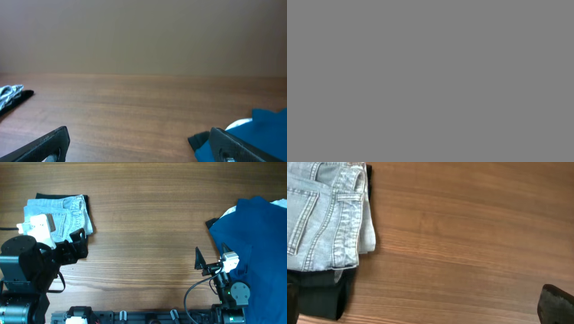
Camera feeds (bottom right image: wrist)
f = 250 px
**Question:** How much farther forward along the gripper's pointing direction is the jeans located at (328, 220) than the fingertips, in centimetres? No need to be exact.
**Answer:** 32 centimetres

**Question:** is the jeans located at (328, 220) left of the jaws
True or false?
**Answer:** True

